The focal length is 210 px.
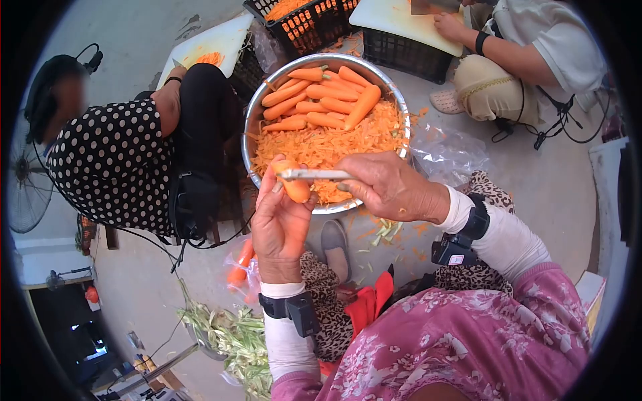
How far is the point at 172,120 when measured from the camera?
37.2cm

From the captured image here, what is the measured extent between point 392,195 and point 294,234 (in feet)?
0.450

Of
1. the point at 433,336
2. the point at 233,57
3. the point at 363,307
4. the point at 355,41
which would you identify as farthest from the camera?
the point at 355,41

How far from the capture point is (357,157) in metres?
0.219

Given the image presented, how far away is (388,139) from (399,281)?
51.2 cm

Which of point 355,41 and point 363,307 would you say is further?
point 355,41

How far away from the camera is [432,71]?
614 millimetres

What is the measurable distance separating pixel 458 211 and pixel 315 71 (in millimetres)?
647

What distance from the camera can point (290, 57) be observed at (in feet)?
2.413

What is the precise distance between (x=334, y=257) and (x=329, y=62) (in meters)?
0.694

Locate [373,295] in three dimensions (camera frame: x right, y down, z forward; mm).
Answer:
(126, 244, 449)

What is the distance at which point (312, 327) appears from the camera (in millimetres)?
238

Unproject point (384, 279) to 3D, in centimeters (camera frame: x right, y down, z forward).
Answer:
(15.8, 21.1, 46.9)

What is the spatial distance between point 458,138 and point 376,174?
1.803 feet

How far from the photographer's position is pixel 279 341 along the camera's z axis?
253mm

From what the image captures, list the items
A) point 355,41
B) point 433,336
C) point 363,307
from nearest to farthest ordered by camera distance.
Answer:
1. point 433,336
2. point 363,307
3. point 355,41

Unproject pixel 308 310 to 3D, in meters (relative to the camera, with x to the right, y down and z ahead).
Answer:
(-0.017, 0.141, 0.225)

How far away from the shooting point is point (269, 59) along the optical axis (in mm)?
655

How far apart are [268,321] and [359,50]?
976mm

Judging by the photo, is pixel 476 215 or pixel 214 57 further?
pixel 214 57

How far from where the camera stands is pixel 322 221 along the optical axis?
722 millimetres

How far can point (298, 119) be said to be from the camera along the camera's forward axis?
702 millimetres
